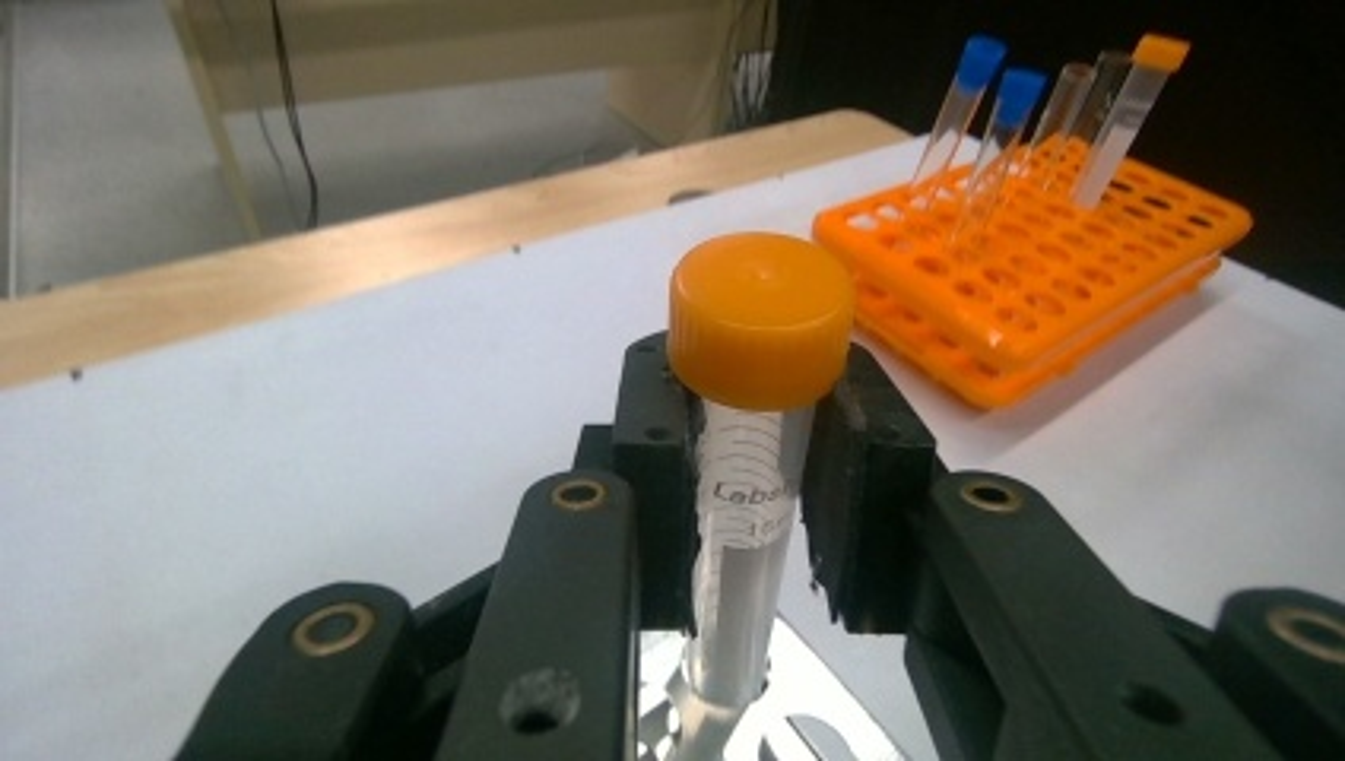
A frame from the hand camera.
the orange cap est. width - 2 centimeters.
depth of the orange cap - 8 centimeters.
